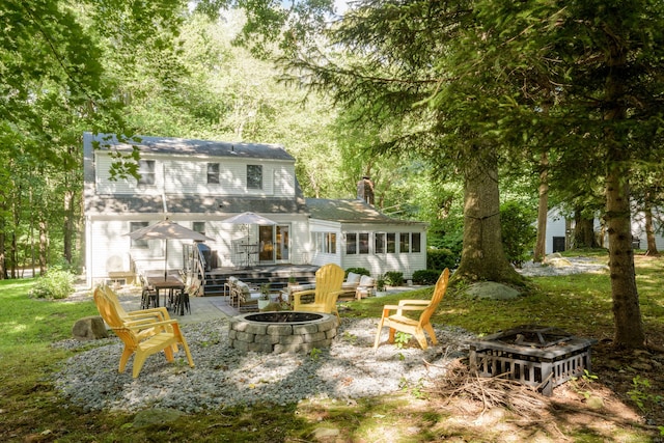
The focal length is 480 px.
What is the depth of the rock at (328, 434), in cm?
372.7
